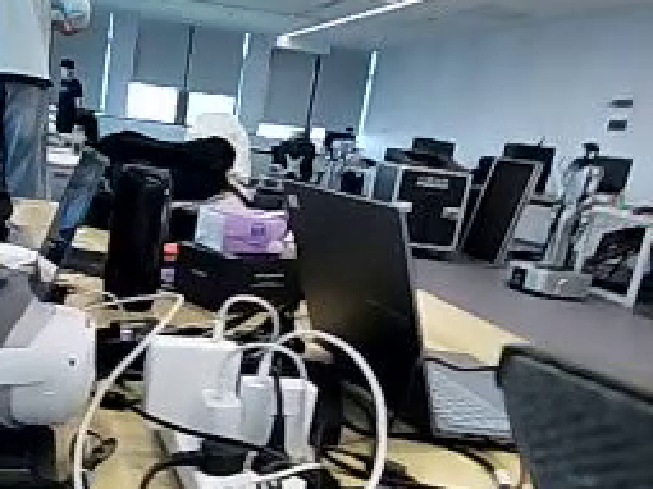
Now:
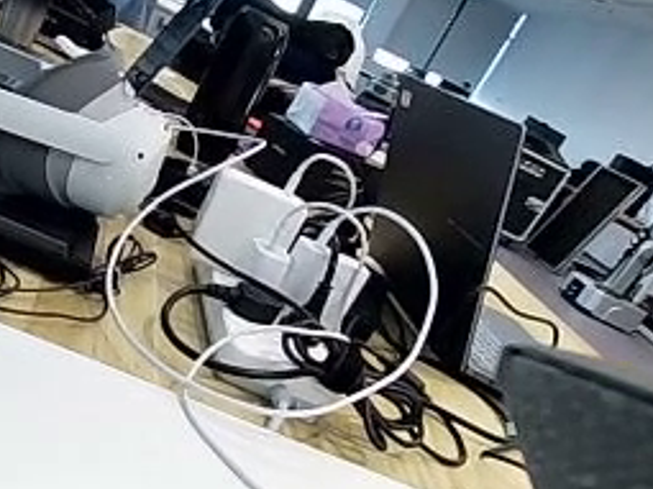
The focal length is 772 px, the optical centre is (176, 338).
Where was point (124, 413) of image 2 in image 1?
out of view
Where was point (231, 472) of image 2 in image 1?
out of view
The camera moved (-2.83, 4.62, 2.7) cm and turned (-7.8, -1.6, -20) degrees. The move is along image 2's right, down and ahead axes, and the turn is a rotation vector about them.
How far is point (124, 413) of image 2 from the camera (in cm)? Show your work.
Same point in image 1: out of view, so can't triangulate
Estimated depth ~ 41.8 cm
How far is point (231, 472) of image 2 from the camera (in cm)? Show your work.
Same point in image 1: out of view, so can't triangulate
Estimated depth ~ 41.5 cm
